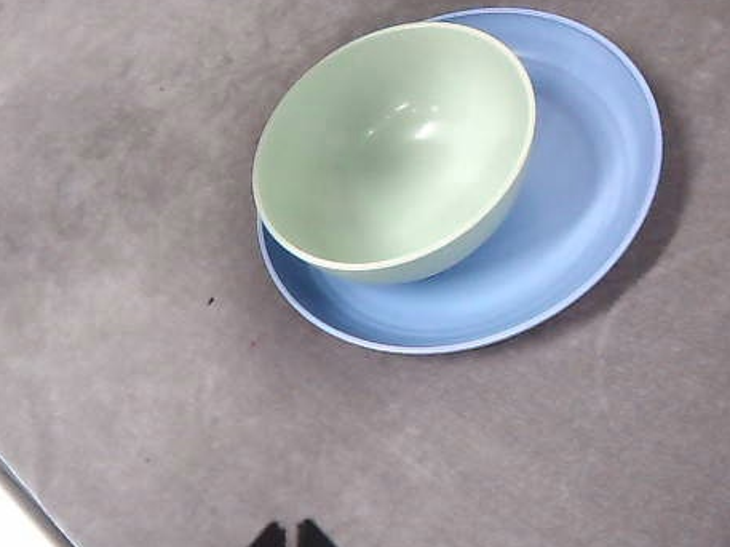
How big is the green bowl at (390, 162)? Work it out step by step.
Actual size ~ 13.5 cm
Edges: (351, 277), (435, 23)
Size in the image = sqrt((435 - 351)**2 + (277 - 23)**2) = 268 px
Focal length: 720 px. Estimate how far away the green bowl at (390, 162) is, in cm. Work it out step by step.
Distance from the camera = focal length * actual size / size in the image = 720 * 13.5 / 268 = 36.3 cm
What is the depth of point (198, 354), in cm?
41.2
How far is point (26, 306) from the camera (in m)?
0.48
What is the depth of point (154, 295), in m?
0.44
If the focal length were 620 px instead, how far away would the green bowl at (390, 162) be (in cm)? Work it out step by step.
Distance from the camera = focal length * actual size / size in the image = 620 * 13.5 / 268 = 31.2 cm
